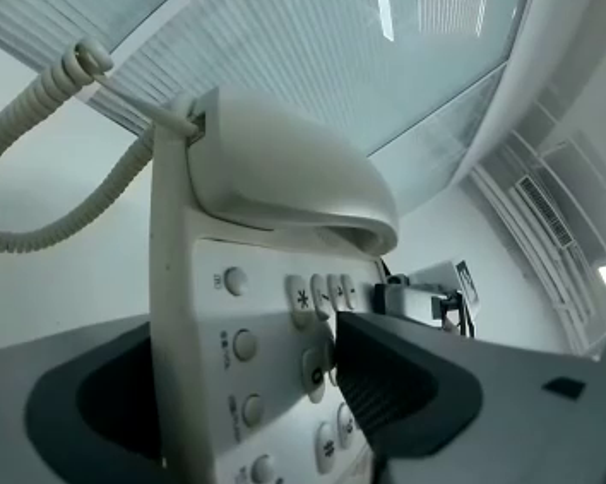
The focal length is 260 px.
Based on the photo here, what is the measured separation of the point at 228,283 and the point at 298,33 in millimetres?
669

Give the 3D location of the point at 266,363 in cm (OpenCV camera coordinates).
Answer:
(-1.0, 3.6, 7.4)

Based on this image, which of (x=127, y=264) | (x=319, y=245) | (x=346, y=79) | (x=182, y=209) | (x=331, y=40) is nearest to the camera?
(x=182, y=209)

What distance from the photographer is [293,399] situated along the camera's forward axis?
8.1 cm

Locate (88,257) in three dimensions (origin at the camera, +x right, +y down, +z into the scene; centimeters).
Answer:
(-27.7, 3.1, 27.2)

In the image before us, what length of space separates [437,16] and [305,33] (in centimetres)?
52.1

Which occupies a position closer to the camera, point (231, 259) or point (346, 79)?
point (231, 259)

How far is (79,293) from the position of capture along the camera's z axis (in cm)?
24.2

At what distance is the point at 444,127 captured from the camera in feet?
4.683

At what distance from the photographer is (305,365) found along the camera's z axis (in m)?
0.088

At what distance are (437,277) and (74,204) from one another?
0.461m

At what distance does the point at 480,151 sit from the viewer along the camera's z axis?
239.6 centimetres

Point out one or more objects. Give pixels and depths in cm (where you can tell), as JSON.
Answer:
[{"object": "telephone", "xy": [262, 342], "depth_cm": 7.4}, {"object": "coiled cord", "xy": [28, 170]}]

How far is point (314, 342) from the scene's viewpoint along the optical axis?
0.094 m

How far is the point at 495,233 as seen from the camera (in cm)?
299.1

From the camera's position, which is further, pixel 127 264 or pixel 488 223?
pixel 488 223

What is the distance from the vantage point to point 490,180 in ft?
9.046

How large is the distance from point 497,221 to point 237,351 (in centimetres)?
388.8
